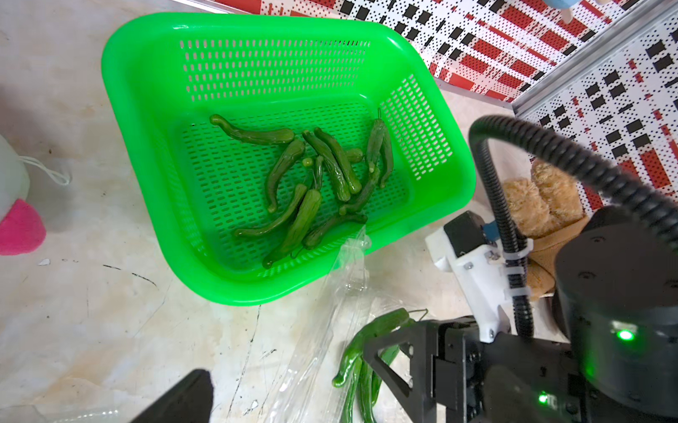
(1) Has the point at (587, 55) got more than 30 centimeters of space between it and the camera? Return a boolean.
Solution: True
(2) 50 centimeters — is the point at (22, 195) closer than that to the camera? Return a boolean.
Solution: True
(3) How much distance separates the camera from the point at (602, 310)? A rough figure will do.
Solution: Maybe 12 centimeters.
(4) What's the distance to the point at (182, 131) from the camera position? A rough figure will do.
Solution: That's 34 centimeters.
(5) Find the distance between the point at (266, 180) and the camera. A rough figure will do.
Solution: Approximately 35 centimeters.
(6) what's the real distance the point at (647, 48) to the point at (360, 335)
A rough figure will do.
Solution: Somewhere around 74 centimeters.
